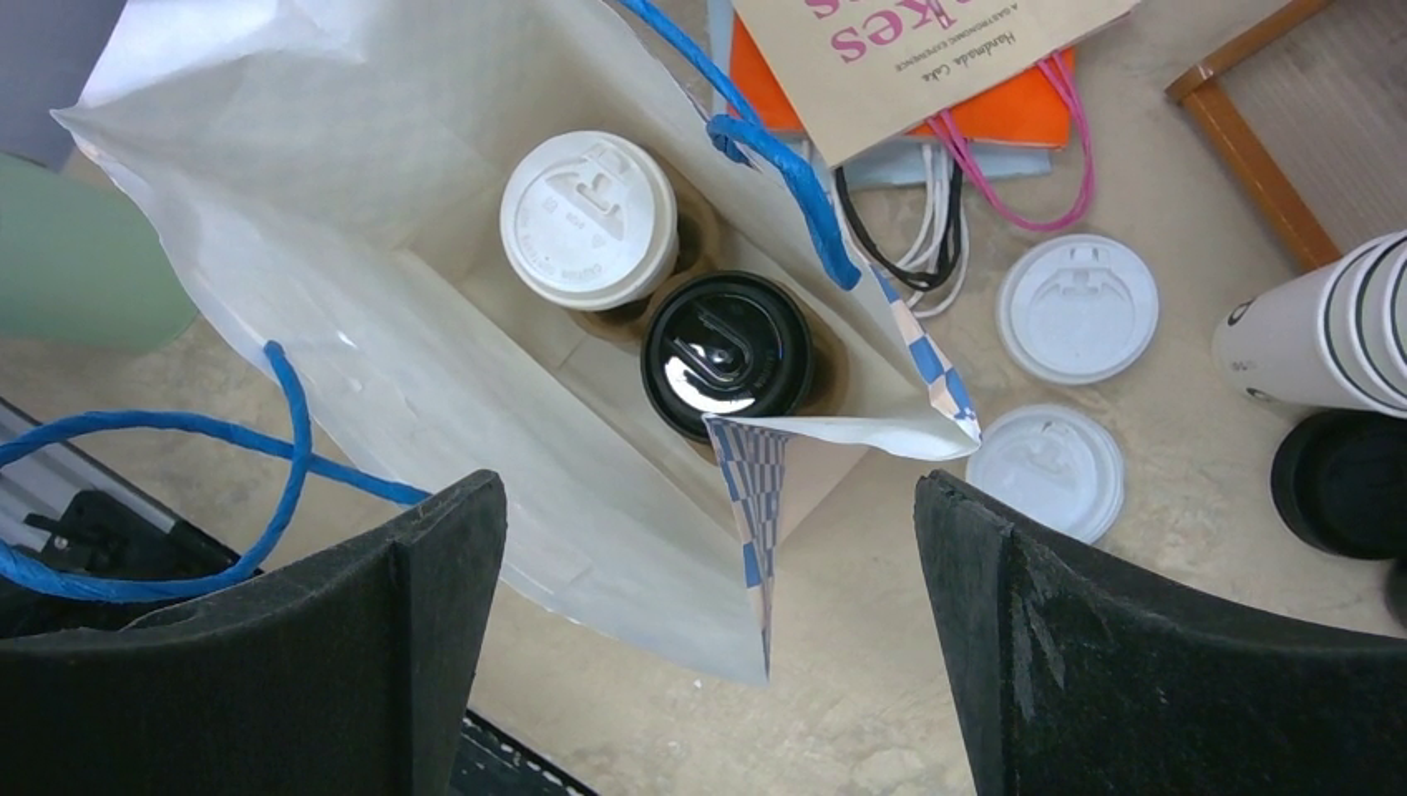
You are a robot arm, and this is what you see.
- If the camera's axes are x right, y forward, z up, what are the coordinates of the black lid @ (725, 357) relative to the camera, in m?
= (0.004, 0.351, 0.026)
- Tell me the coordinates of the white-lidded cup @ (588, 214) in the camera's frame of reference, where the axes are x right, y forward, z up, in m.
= (-0.063, 0.354, 0.096)
